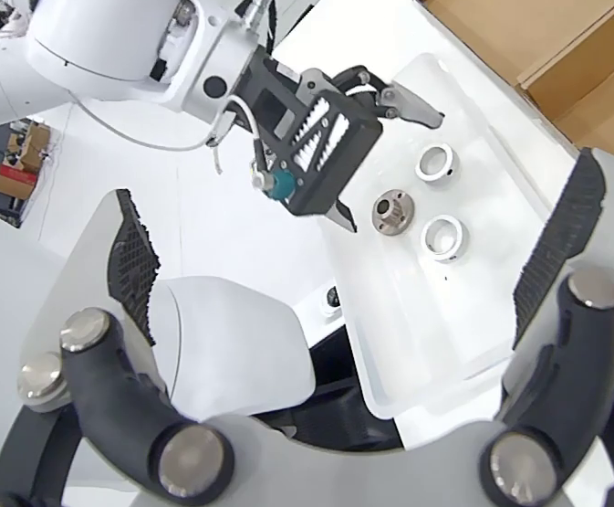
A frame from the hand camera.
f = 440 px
[request] Is it pixel [370, 304] or pixel [307, 174] that's farther from the camera?
[reply] pixel [370, 304]
[request] Is it pixel [207, 396] or pixel [37, 154] that's farther from the camera?
[reply] pixel [37, 154]
[request] Is it pixel [21, 171] or pixel [117, 297] that's farther from the camera?
[reply] pixel [21, 171]
[request] Does pixel [602, 397] lie beyond 0.031 meters of the camera?
[reply] yes
[request] What distance is there between pixel [21, 171] and pixel [117, 297]?
[reply] 6.285 meters
